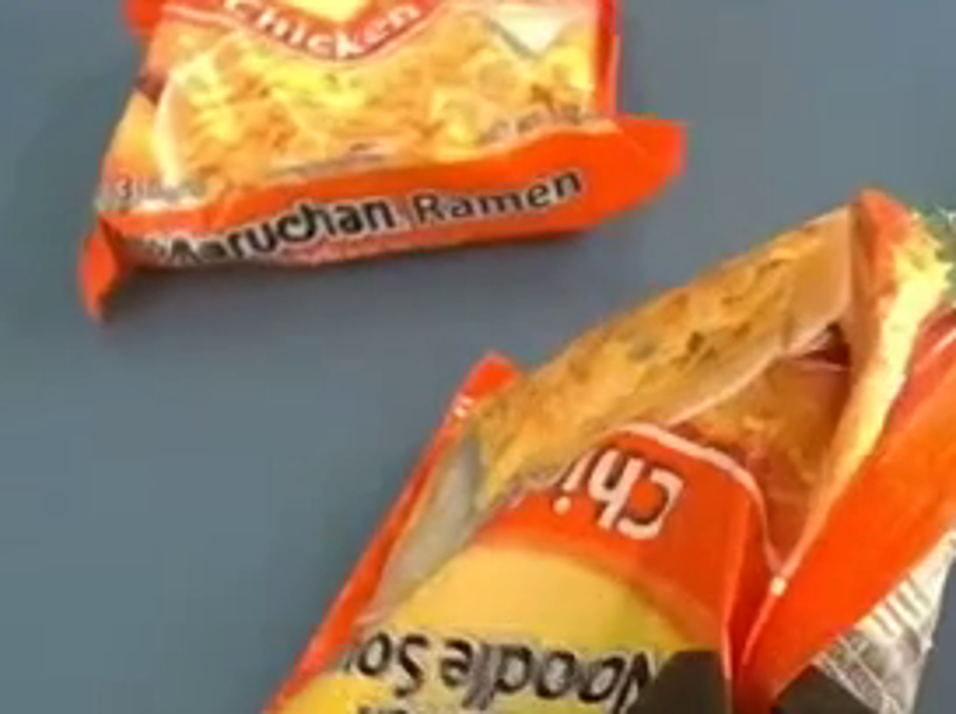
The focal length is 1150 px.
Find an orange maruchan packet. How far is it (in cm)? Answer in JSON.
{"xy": [372, 103], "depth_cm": 24.1}
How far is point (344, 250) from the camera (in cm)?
25.3
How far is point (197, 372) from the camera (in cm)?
25.0
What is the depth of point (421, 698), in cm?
11.4
